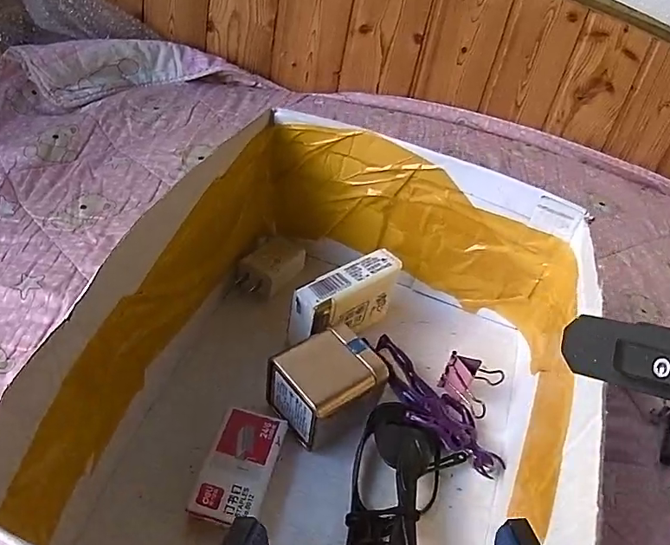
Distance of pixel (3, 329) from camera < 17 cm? No.
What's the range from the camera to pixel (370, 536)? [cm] That's 25 cm.
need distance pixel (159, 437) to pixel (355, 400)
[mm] Roughly 118 mm in a straight line.
